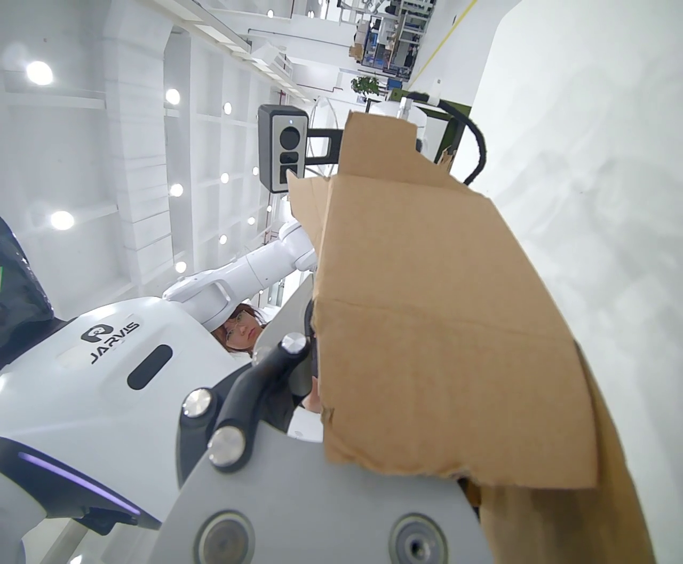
1. Give the 3D distance separating the surface at (172,166) and the surface at (592,119). Measure in m. No need to be exact. Number only.
5.69
2. quick check: the surface at (240,114) or the surface at (197,335) closer to cam?
surface at (197,335)
3. Find the distance between the surface at (324,52) and the camera. Measure in m. No need to be exact. Number only.
5.04
4. Range to the surface at (592,119) in m? No need to be exact. Number only.
0.24
